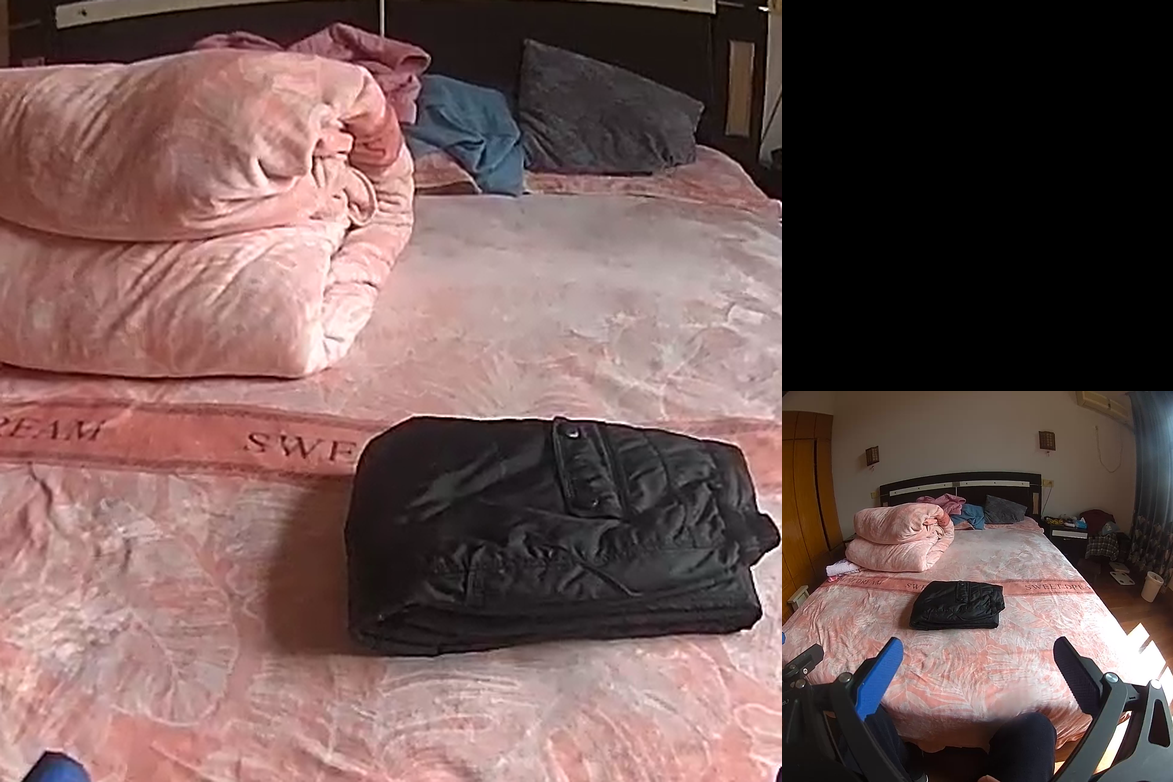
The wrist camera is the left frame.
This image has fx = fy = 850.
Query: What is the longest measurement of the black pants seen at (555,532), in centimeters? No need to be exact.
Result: About 34cm, I think.
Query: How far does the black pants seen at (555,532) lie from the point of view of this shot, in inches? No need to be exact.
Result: 24in, roughly.
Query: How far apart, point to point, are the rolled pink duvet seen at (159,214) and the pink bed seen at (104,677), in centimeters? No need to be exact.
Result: I get 56cm.
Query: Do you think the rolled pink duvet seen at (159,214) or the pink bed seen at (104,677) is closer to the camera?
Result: the pink bed
